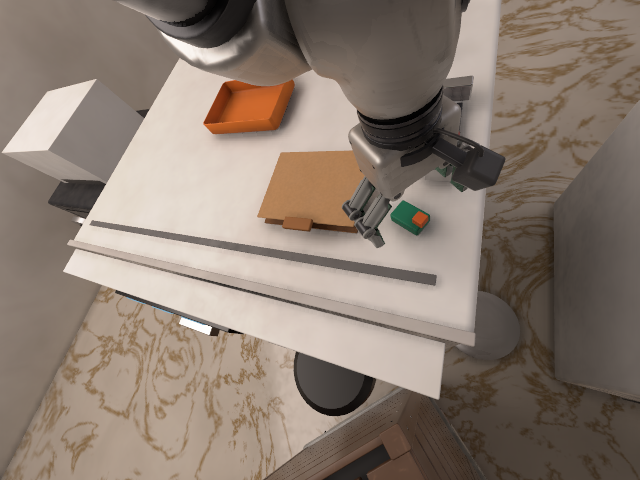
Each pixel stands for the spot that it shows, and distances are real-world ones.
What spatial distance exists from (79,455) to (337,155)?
220.9cm

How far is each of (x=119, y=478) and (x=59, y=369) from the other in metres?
0.950

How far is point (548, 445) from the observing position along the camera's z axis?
865mm

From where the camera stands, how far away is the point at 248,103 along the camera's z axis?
65.2 centimetres

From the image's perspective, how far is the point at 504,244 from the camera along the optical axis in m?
1.133

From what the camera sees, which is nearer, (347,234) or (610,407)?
(347,234)

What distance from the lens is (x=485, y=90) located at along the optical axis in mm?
437

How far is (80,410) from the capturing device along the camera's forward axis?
1.613 meters

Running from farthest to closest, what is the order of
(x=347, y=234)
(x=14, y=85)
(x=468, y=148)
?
(x=14, y=85) → (x=347, y=234) → (x=468, y=148)

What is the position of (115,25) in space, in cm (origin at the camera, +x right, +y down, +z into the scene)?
(-145.9, -153.0, 188.1)

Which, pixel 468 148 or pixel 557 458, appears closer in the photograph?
pixel 468 148

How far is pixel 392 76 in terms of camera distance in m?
0.147

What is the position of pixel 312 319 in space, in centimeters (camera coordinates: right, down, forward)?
(-1.1, 12.0, 39.9)

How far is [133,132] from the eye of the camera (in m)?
1.233

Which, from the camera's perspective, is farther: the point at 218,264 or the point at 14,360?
the point at 14,360

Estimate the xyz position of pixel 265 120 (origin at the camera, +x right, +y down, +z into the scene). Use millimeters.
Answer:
(-115, -252, 556)

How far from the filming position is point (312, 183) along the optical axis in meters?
0.450

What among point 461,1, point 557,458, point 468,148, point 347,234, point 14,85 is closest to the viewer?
point 461,1

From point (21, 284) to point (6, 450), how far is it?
3.413ft

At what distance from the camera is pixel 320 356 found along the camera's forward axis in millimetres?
374

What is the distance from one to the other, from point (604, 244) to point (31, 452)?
3.010 metres

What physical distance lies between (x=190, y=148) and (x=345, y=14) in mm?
674

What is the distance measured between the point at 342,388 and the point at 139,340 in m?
1.803
